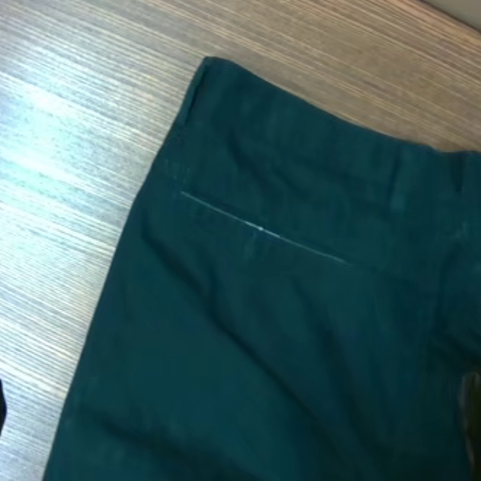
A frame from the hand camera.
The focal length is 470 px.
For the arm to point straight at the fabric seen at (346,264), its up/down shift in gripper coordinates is 104 mm down.
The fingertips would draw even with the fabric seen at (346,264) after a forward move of 218 mm.
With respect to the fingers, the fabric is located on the right.
